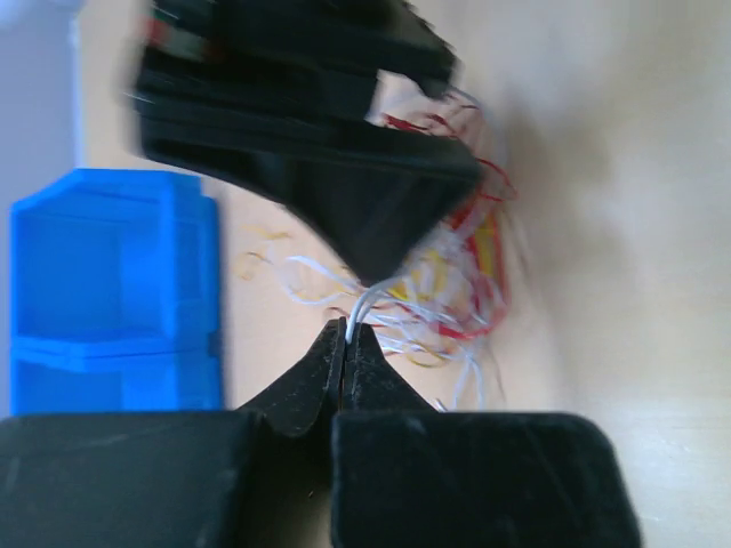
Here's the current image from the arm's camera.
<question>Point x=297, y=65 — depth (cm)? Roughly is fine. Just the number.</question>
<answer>13</answer>
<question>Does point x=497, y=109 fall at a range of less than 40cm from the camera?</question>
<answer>yes</answer>
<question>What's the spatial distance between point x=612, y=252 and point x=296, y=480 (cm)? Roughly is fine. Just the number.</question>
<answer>21</answer>
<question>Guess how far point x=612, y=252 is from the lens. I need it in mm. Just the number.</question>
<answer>214</answer>
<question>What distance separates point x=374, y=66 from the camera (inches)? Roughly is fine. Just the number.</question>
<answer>5</answer>
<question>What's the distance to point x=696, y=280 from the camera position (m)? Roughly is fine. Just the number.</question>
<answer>0.19</answer>
